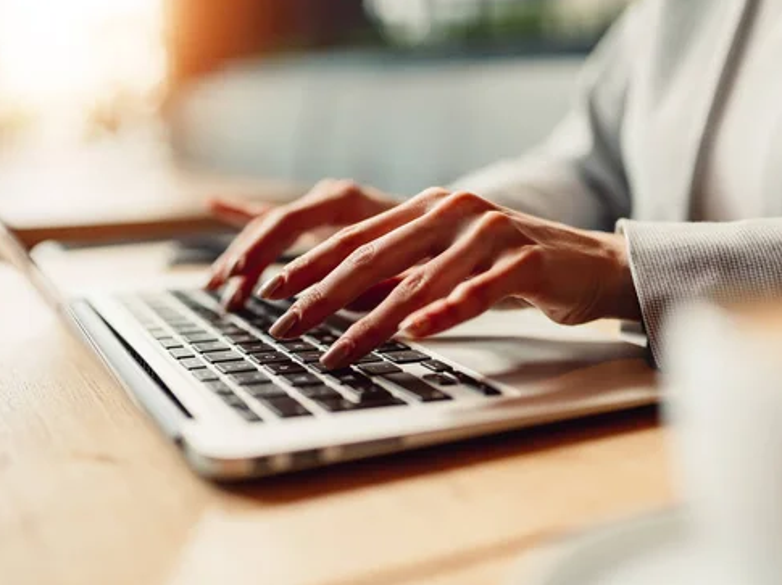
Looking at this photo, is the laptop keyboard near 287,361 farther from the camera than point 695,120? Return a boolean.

False

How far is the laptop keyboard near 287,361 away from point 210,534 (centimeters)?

15.7 centimeters.

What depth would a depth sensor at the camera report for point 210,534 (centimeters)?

50.2 centimeters.

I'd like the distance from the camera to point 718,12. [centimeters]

91.1 centimeters.

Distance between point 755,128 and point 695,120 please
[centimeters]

4.4 centimeters.

